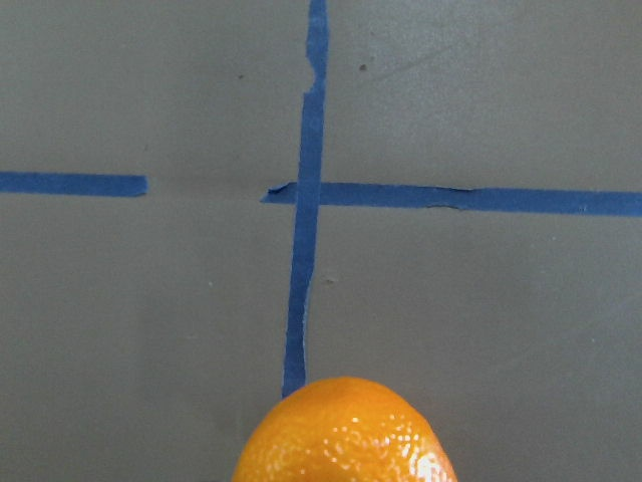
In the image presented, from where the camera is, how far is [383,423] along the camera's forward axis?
0.14m

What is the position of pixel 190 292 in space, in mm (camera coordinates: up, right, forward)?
(-23, -57, 199)

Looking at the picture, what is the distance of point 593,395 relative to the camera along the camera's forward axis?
0.18 m

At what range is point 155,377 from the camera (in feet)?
0.64

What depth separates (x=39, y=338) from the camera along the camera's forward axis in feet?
0.66

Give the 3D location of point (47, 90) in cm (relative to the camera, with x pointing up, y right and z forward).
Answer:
(6.9, -12.8, 21.6)

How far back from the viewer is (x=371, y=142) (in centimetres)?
20.0

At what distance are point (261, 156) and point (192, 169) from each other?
0.03 meters

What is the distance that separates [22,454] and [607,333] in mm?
248

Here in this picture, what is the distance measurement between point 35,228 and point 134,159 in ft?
0.18

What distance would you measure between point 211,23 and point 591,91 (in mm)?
169

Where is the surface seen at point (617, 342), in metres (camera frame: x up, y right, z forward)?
(-0.041, 0.117, 0.183)

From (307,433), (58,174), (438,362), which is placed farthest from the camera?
(58,174)

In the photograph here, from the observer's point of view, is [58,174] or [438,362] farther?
[58,174]

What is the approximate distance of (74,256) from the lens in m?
0.20

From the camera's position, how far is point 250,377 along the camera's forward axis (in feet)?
0.63

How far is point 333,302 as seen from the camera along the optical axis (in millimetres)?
193

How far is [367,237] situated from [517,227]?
0.06 metres

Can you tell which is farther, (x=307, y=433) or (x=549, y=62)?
(x=549, y=62)

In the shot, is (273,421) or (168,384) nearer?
(273,421)

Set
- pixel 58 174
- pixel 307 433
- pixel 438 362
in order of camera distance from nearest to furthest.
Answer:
1. pixel 307 433
2. pixel 438 362
3. pixel 58 174

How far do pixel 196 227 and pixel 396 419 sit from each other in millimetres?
114

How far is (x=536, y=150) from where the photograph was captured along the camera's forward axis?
0.19m
